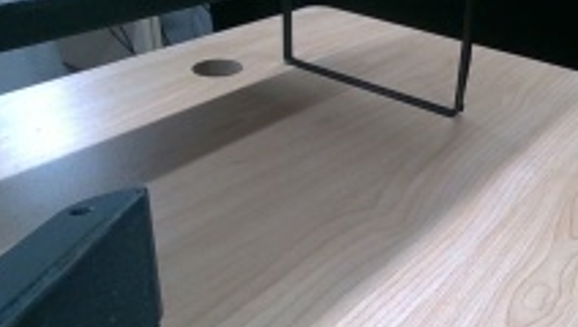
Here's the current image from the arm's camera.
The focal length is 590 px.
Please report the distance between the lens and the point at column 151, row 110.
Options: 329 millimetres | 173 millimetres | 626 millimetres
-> 626 millimetres
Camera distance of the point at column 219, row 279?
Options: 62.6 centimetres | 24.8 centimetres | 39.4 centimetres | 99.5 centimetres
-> 39.4 centimetres
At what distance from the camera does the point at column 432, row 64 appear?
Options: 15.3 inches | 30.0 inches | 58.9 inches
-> 30.0 inches
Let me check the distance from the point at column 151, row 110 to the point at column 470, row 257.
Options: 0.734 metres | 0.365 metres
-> 0.365 metres
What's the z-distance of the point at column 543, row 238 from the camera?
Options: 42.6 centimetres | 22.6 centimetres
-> 42.6 centimetres
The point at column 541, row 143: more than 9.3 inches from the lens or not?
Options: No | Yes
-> Yes
